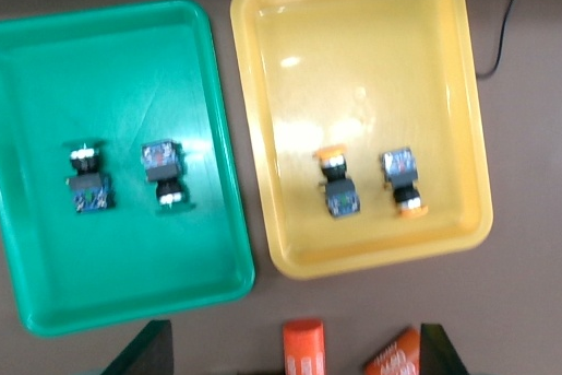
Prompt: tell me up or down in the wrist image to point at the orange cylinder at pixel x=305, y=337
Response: Go down to aim at the orange cylinder at pixel x=305, y=337.

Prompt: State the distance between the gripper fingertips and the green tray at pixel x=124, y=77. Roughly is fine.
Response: The green tray at pixel x=124, y=77 is 418 mm away.

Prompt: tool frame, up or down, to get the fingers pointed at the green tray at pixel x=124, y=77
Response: To aim directly at the green tray at pixel x=124, y=77, the end effector must shift, in its own frame, up.

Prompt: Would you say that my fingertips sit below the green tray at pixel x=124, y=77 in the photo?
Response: Yes.

